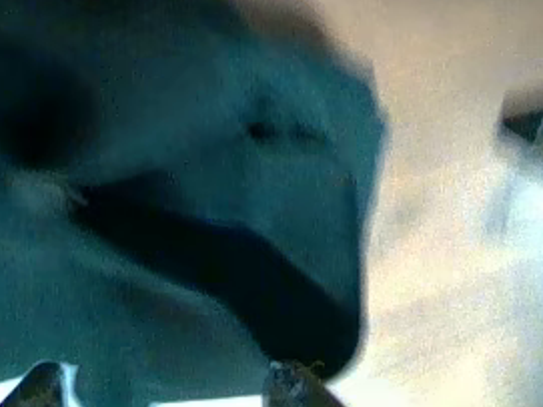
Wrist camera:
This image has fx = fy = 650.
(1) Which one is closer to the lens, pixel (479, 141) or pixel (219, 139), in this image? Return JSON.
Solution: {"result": "pixel (219, 139)"}
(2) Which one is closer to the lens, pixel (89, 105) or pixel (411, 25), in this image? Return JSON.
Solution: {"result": "pixel (89, 105)"}
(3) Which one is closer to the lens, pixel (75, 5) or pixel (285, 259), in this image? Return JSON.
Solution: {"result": "pixel (75, 5)"}
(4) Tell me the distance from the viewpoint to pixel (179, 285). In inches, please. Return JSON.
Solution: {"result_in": 11.2}
